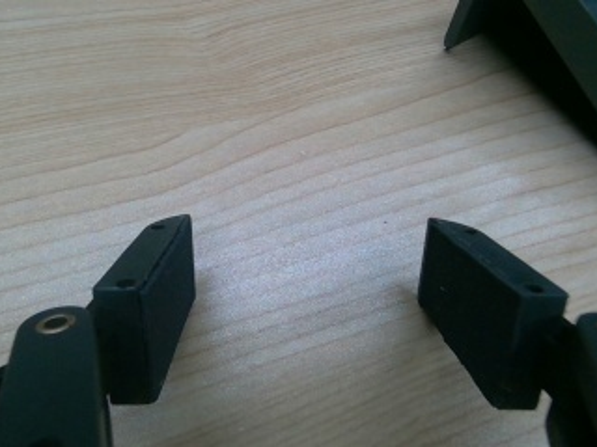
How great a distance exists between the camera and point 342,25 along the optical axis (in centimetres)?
16.9

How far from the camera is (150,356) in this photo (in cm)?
6.8

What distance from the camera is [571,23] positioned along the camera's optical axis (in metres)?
0.126

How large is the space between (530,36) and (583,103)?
1.51 inches

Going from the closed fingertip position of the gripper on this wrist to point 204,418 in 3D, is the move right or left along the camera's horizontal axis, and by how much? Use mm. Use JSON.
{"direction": "left", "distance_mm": 23}

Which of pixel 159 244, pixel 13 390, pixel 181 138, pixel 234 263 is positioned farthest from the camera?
pixel 181 138

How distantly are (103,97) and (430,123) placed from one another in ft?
0.381

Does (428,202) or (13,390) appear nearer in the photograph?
(13,390)

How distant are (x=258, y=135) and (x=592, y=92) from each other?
4.11 inches

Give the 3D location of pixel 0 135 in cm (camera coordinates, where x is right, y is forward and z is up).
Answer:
(-10.1, 12.9, 3.0)

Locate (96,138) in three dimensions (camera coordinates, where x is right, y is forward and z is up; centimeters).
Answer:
(-6.8, 13.1, 2.9)

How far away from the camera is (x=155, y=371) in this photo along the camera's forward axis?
70mm

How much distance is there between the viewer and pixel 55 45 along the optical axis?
15.2cm

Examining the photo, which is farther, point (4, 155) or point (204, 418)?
point (4, 155)

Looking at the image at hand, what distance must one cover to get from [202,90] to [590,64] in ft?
0.405

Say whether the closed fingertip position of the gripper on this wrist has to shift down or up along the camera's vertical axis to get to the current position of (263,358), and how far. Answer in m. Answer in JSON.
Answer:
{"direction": "down", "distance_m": 0.026}

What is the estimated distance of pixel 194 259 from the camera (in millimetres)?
113

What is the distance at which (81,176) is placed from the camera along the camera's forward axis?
0.123 metres

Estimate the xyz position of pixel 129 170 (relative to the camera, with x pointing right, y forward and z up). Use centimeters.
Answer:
(-5.4, 12.6, 1.7)

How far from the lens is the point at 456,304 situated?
0.082 meters

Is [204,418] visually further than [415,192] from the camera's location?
No

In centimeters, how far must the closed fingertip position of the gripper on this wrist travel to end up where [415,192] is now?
4.2

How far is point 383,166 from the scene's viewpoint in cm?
13.4

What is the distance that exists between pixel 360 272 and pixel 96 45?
5.29 inches

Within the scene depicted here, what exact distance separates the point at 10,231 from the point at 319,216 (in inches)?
3.60

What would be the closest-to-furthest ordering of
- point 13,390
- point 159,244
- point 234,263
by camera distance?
point 13,390 → point 159,244 → point 234,263

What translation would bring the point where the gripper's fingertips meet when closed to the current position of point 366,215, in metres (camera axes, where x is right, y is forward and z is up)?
(0.019, 0.010, 0.010)
